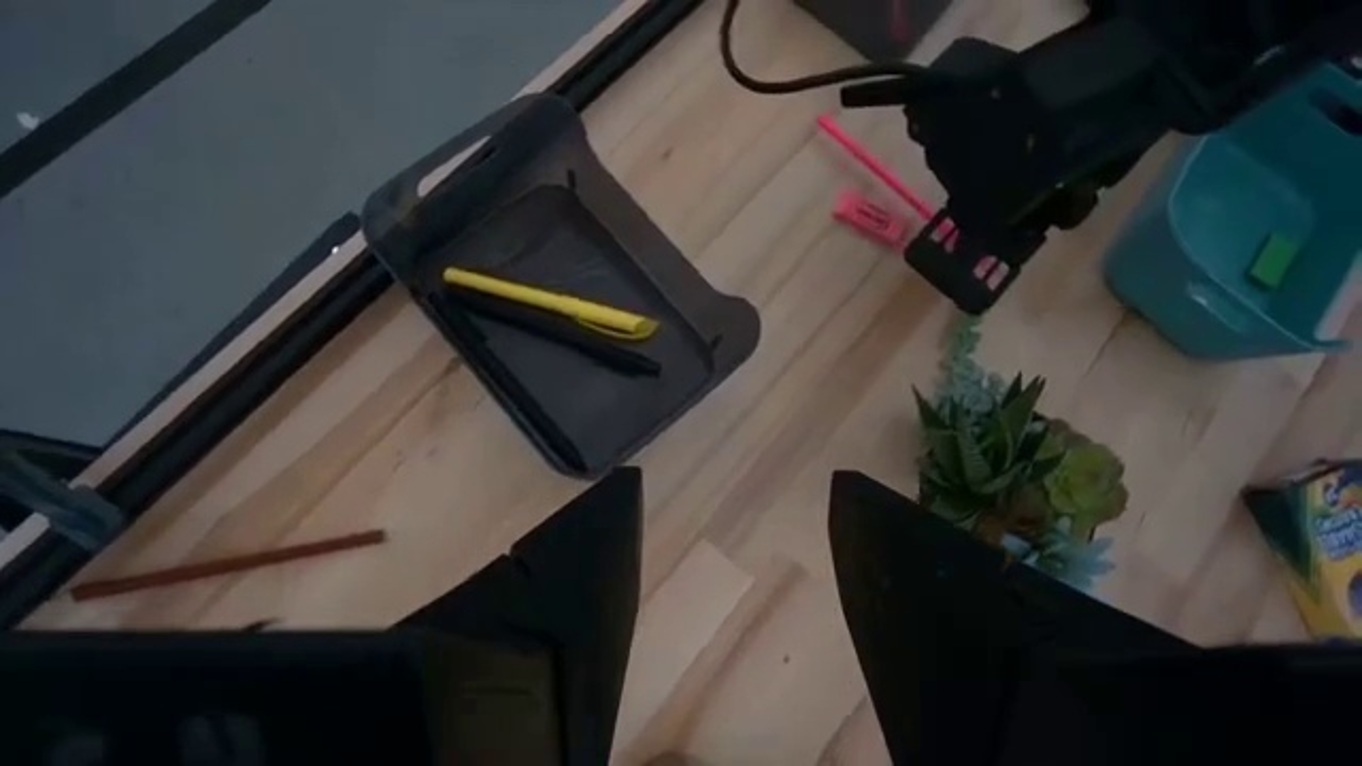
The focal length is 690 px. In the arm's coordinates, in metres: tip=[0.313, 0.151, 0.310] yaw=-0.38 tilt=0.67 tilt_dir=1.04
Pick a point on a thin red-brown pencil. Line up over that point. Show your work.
Thin red-brown pencil: pixel (101, 588)
Spot straight below the gripper: (642, 586)
Gap right in the picture: about -0.297 m
Gap up in the picture: about -0.005 m
Picture right, in the arm's axes = (cos(yaw), sin(yaw)) = (cos(-0.38), sin(-0.38)) = (0.929, -0.371)
Picture up, in the arm's axes = (-sin(yaw), cos(yaw)) = (0.371, 0.929)
Move = gap right * picture right + gap up * picture up = -0.297 * (0.929, -0.371) + (-0.005) * (0.371, 0.929) = (-0.278, 0.106) m
Target = tip + move = (0.313, 0.151) + (-0.278, 0.106) = (0.035, 0.257) m
Length of the move = sqrt((-0.278)^2 + 0.106^2) = 0.298 m
Lined up before moving (within 0.02 m)? 0.298 >= 0.02, so no
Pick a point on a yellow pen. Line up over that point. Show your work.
Yellow pen: pixel (618, 322)
Spot straight below the gripper: (642, 586)
Gap right in the picture: about -0.020 m
Gap up in the picture: about 0.158 m
Picture right, in the arm's axes = (cos(yaw), sin(yaw)) = (cos(-0.38), sin(-0.38)) = (0.929, -0.371)
Picture up, in the arm's axes = (-sin(yaw), cos(yaw)) = (0.371, 0.929)
Move = gap right * picture right + gap up * picture up = -0.020 * (0.929, -0.371) + 0.158 * (0.371, 0.929) = (0.040, 0.154) m
Target = tip + move = (0.313, 0.151) + (0.040, 0.154) = (0.353, 0.305) m
Length of the move = sqrt(0.040^2 + 0.154^2) = 0.159 m
Lined up before moving (within 0.02 m)? 0.159 >= 0.02, so no
